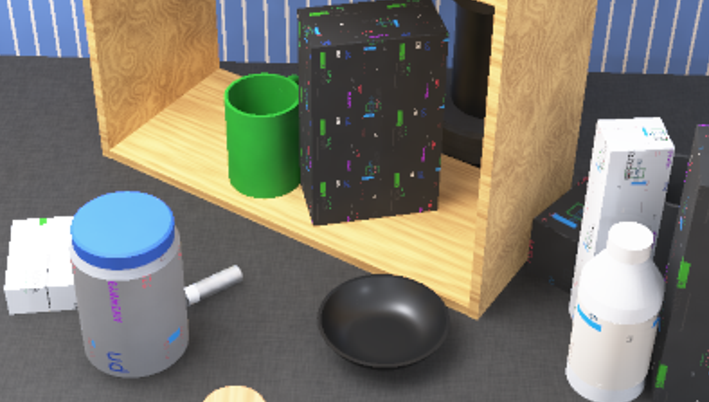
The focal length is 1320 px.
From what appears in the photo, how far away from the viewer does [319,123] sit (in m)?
1.042

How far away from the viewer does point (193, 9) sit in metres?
1.222

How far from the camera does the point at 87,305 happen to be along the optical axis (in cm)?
94.4

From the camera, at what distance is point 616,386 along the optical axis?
3.139 ft

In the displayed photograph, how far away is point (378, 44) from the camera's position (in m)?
1.007

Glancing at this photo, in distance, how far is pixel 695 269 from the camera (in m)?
0.884

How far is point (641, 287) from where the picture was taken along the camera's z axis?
2.979 ft

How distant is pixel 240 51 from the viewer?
1.496 metres

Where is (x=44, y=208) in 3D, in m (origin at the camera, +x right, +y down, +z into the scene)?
(-0.267, 0.006, 1.137)

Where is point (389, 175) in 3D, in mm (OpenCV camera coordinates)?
(29, -21, 1091)

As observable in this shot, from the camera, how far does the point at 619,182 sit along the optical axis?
0.919m

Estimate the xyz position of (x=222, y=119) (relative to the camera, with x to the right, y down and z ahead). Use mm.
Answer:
(-123, -75, 1227)
